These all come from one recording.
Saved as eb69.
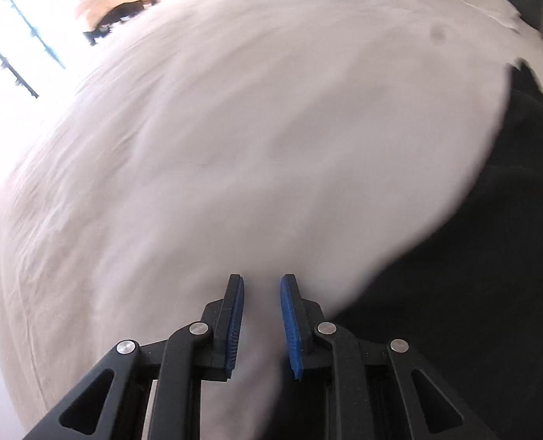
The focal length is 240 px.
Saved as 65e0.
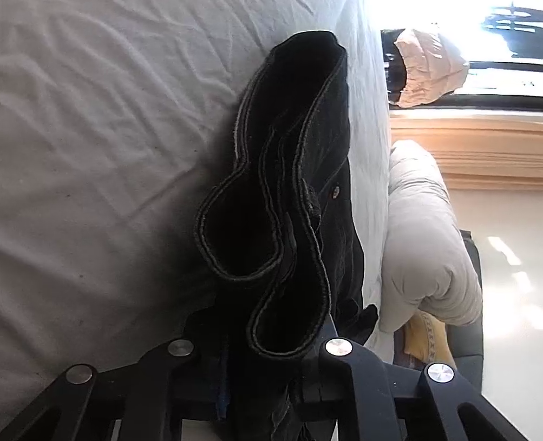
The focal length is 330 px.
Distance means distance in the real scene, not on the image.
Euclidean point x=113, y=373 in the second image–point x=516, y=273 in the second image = 289 centimetres
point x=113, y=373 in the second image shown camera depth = 7 centimetres
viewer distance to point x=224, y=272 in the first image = 13 centimetres
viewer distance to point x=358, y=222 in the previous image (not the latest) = 13 centimetres
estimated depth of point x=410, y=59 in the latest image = 186 centimetres
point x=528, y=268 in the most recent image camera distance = 210 centimetres
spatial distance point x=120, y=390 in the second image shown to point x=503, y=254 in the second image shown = 294 centimetres
